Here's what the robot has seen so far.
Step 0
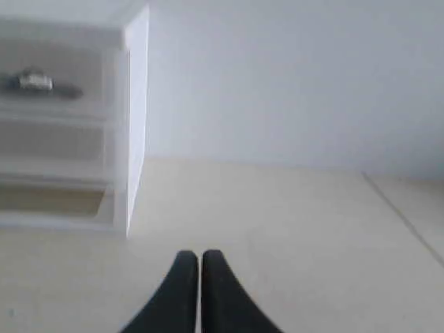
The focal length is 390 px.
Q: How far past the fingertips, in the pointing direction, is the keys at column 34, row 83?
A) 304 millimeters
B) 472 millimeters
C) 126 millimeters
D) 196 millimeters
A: A)
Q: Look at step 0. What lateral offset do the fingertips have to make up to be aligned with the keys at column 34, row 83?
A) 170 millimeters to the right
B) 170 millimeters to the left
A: B)
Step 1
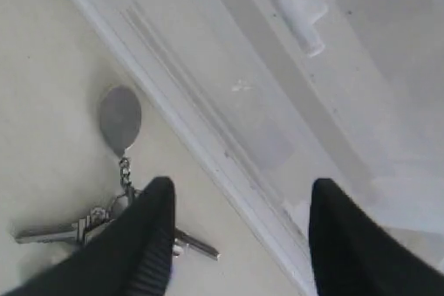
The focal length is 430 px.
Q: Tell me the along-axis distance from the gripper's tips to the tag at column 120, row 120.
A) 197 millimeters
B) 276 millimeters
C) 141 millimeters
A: C)
